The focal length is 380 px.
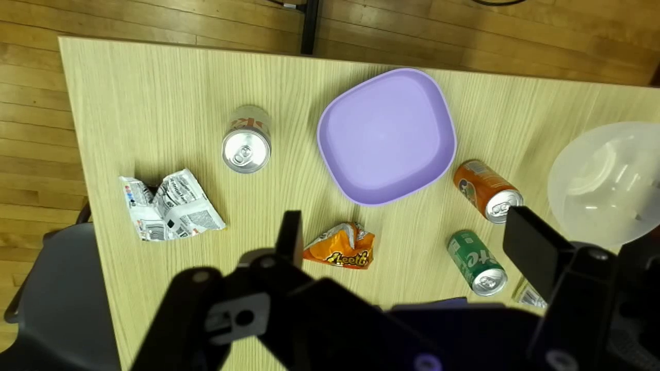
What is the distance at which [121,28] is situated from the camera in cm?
110.8

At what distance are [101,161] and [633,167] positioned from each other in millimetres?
809

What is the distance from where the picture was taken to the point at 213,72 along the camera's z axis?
0.48 m

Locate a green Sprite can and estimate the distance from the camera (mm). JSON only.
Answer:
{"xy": [476, 262], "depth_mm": 569}

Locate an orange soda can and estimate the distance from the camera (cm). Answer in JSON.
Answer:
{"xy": [482, 186], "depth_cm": 51.6}

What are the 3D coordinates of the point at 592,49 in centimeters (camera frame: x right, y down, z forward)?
(92.4, -48.6, 134.5)

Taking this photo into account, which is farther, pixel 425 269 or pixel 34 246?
pixel 34 246

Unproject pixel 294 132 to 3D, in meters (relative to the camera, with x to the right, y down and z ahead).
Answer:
(-0.053, -0.075, 0.527)

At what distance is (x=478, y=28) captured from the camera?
1268mm

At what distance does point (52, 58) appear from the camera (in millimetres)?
1129

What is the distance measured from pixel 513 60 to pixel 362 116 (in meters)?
1.05

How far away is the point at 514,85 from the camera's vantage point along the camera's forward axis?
0.54 m

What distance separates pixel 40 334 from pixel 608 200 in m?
1.27

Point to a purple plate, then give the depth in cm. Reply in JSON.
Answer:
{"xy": [386, 136], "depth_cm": 54.6}

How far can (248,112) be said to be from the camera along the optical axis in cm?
48.3

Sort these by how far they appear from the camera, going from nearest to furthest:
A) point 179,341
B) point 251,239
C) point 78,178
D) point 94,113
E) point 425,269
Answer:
point 179,341, point 94,113, point 251,239, point 425,269, point 78,178

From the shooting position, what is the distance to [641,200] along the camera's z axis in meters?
0.62

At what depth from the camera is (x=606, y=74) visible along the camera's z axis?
4.573 feet

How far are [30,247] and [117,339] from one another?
1055mm

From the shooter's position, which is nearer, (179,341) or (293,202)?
(179,341)
